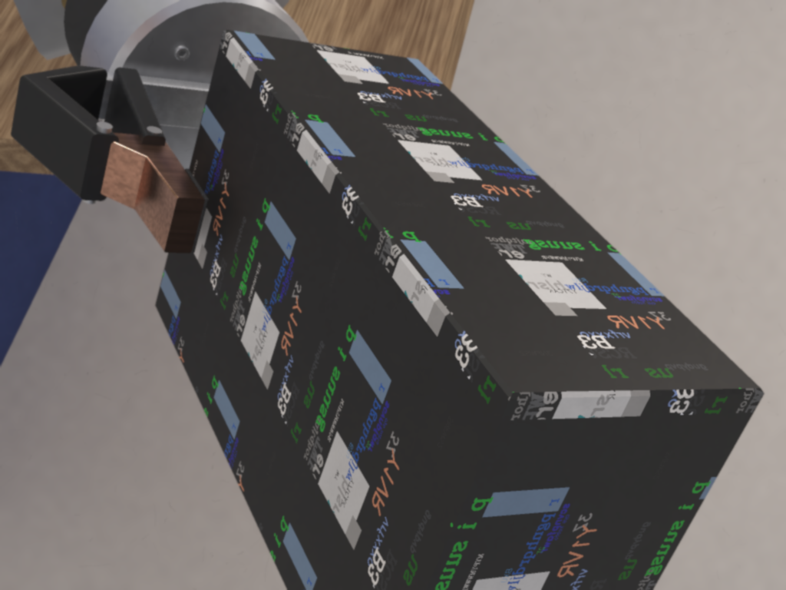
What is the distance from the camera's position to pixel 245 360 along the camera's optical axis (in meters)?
0.309

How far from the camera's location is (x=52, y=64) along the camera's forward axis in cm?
73.5

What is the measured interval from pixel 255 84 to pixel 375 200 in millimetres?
68

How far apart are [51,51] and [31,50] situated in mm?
258

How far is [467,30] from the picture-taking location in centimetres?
181.8

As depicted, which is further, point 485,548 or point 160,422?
point 160,422

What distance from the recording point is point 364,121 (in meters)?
0.300

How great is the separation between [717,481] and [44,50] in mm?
1000

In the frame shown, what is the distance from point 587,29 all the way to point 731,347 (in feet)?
2.015

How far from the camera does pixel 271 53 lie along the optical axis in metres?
0.323

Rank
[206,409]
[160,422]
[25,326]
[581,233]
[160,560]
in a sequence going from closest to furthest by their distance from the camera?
[581,233], [206,409], [160,560], [160,422], [25,326]

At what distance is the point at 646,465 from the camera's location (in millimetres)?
237

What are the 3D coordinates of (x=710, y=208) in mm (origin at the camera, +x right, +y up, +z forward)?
(421, 114, 1538)

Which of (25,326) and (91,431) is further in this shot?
(25,326)

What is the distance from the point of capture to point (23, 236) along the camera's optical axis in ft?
5.112

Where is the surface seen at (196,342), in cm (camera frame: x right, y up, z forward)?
(-5.8, -1.4, 34.0)

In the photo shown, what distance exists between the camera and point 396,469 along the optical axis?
0.240 m

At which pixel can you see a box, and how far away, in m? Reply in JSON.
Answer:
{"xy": [430, 343], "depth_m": 0.230}
